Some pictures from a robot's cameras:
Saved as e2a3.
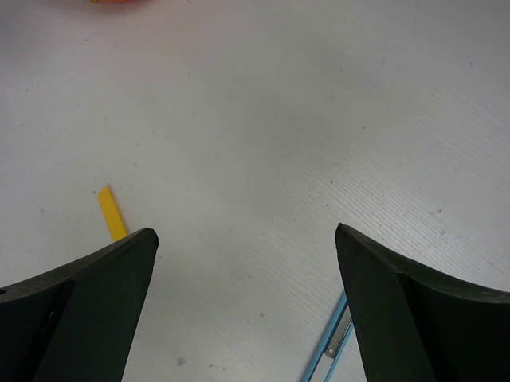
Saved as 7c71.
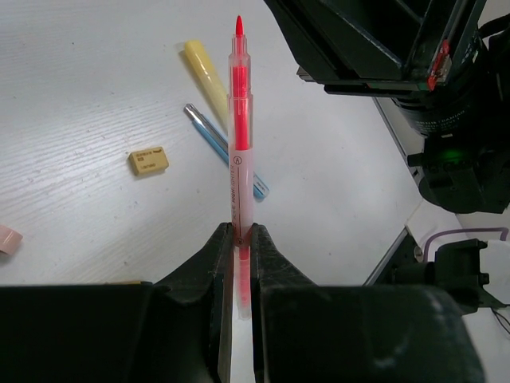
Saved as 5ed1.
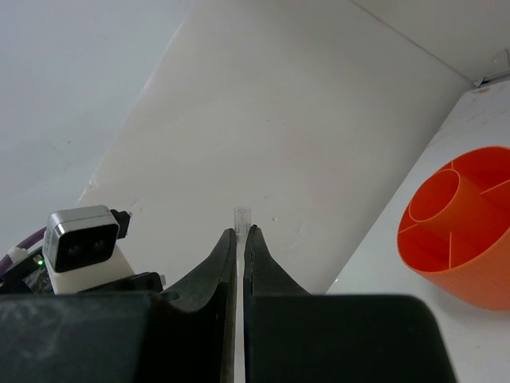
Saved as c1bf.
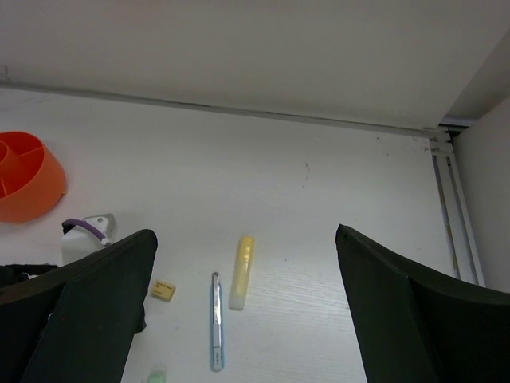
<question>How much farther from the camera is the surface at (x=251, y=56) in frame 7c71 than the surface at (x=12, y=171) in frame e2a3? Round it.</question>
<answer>5 inches</answer>
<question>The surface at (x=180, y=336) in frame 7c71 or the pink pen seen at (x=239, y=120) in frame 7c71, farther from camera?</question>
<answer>the pink pen seen at (x=239, y=120) in frame 7c71</answer>
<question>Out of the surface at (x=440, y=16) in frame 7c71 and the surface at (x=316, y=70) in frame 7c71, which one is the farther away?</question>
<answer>the surface at (x=316, y=70) in frame 7c71</answer>
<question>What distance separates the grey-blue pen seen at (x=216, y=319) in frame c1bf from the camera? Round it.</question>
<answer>19 inches</answer>
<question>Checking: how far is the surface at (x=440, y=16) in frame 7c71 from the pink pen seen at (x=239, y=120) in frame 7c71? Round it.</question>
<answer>4 inches</answer>
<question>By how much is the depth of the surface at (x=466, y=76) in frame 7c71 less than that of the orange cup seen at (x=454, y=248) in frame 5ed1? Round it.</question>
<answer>4 inches</answer>
